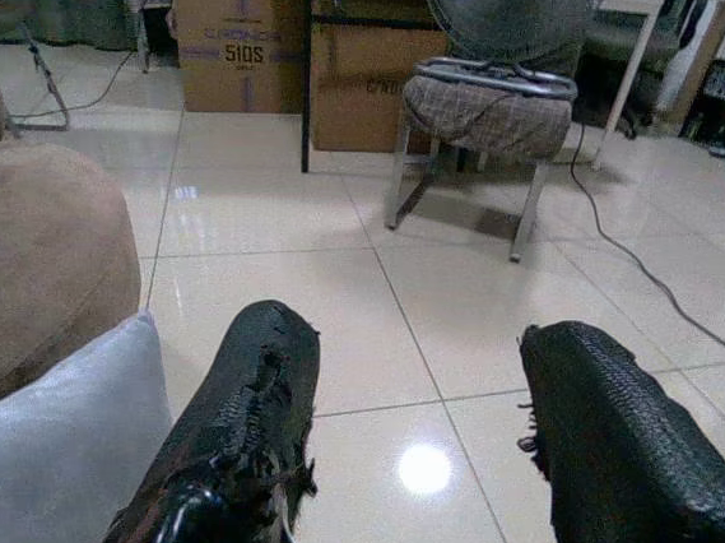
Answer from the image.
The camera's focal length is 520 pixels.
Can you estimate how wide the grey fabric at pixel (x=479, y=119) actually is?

13.9 centimeters

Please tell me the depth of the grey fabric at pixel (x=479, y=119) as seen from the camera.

119.7 centimeters

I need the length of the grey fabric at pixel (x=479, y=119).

37.3 centimeters

